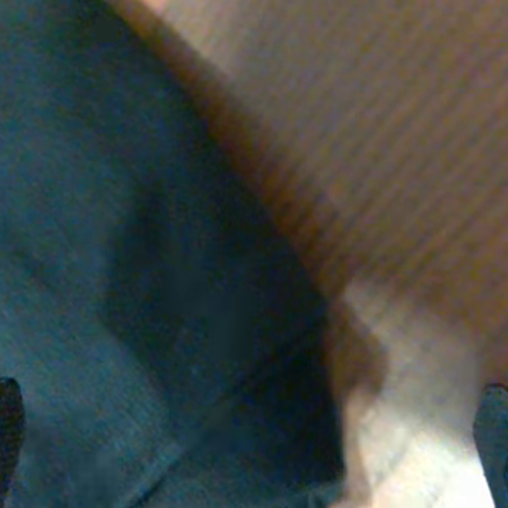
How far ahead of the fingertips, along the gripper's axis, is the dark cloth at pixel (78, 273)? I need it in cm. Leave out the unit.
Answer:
3.4
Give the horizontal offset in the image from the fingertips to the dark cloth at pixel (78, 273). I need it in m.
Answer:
left by 0.044
